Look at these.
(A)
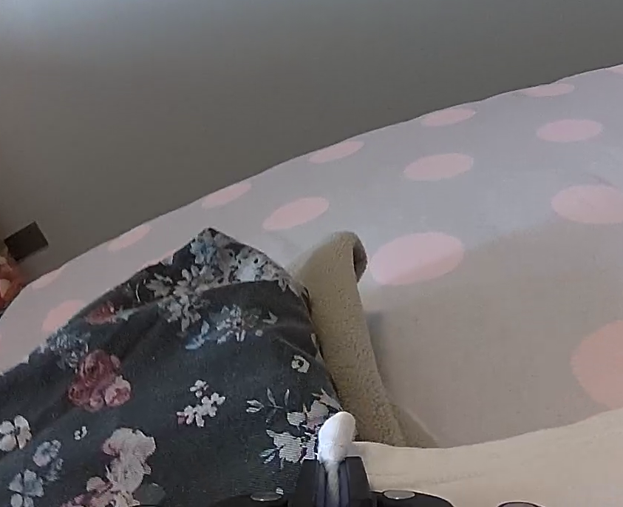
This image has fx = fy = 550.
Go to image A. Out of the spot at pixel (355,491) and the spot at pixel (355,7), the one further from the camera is the spot at pixel (355,7).
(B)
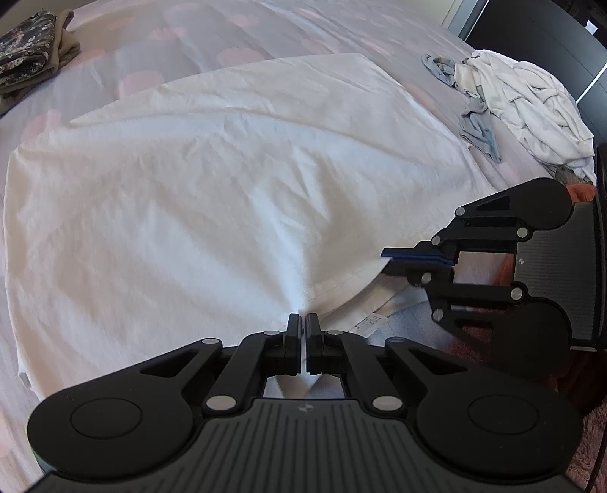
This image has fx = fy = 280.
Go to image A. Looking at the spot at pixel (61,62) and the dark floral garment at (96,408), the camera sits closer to the dark floral garment at (96,408).
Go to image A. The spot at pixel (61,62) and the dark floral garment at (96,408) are 140.0 cm apart.
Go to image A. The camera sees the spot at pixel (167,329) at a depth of 21.5 cm.
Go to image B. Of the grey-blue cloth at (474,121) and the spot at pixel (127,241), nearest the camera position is the spot at pixel (127,241).
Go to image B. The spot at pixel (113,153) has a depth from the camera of 22.7 cm.
